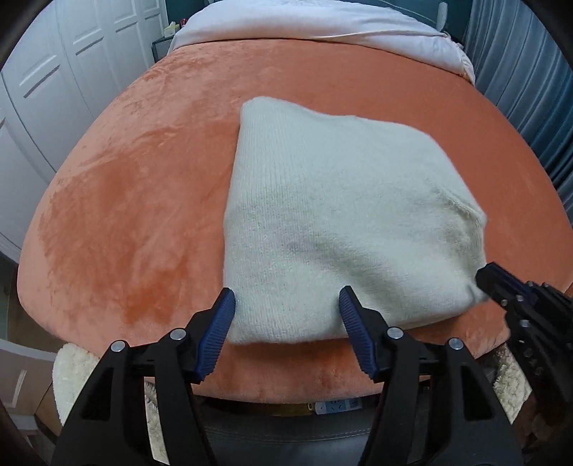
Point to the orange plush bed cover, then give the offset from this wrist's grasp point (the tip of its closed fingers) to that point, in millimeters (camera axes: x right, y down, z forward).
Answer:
[136, 200], offset (-186, -77, 98)

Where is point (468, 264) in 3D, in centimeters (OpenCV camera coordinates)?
(15.5, 2.5, 13.8)

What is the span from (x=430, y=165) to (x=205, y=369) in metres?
0.23

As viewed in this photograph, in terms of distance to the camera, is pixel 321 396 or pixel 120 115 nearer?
pixel 321 396

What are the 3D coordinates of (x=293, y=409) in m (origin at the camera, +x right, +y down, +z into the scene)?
(0.007, 0.157, 0.154)

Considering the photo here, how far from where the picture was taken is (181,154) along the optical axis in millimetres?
268

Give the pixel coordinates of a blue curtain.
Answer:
[530, 93]

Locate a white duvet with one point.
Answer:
[322,25]

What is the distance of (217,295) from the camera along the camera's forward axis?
183 mm

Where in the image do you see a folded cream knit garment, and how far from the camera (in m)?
(336, 222), 0.134 m

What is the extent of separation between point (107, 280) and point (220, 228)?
0.14m

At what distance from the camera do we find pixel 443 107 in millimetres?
430

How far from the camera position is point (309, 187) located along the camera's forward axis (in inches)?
5.49

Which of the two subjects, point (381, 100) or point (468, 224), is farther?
point (381, 100)

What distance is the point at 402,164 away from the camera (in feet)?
0.54

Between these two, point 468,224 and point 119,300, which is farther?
point 119,300

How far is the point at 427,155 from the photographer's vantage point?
0.18 meters

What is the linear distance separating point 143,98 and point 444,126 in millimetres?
707

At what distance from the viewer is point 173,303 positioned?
17.6cm

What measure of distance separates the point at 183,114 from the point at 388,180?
14.07 inches

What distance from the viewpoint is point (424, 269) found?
0.437 feet
